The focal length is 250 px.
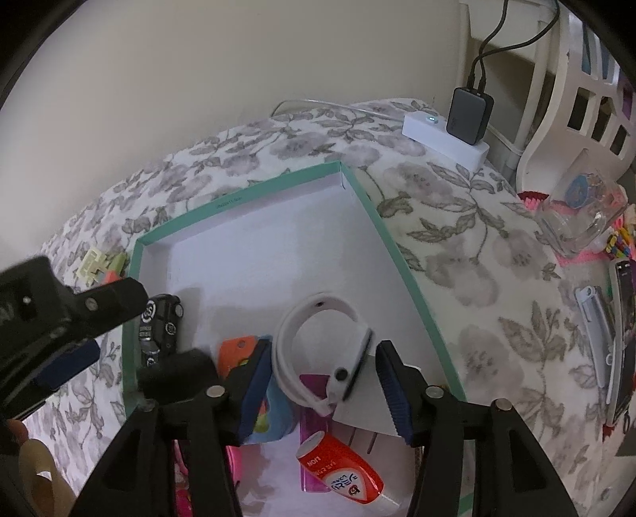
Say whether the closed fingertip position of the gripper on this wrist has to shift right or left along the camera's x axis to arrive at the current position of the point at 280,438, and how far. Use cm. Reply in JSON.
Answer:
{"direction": "left", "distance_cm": 2.6}

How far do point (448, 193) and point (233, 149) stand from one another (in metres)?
0.299

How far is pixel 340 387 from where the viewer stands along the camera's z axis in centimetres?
10.5

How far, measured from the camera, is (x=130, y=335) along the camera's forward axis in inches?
6.40

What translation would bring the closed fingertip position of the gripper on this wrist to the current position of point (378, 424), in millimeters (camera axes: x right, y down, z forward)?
(28, 39, -19)

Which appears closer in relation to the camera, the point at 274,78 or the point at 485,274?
the point at 485,274

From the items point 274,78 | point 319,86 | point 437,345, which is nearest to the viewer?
point 437,345

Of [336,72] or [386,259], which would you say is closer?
[386,259]

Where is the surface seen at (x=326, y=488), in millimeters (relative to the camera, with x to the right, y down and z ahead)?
(3, 129, 111)

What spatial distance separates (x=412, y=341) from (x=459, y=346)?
3.8 centimetres

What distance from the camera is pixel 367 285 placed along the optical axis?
0.181 metres

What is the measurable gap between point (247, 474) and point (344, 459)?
7.8cm

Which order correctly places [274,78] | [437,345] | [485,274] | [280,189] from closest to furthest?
[437,345]
[485,274]
[280,189]
[274,78]

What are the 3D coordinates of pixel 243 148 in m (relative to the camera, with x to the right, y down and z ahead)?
(-0.115, -0.191, 0.305)

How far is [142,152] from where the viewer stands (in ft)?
1.136

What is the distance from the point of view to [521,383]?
0.129 metres

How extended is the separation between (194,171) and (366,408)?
361 millimetres

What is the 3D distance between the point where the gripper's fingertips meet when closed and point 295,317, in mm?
23

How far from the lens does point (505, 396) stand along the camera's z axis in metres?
0.128

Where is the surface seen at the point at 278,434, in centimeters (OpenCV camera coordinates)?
(-2.6, 9.1, 12.3)

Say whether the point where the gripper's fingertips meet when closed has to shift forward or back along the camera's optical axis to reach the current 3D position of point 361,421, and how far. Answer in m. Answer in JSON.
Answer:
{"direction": "back", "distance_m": 0.018}

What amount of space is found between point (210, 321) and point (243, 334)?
1.30 inches

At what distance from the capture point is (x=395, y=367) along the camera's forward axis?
3.46 inches

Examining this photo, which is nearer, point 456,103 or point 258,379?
point 258,379

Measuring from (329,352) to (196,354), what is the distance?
9.4 cm

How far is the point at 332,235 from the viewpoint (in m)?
0.207

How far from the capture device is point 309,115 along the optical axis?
0.333m
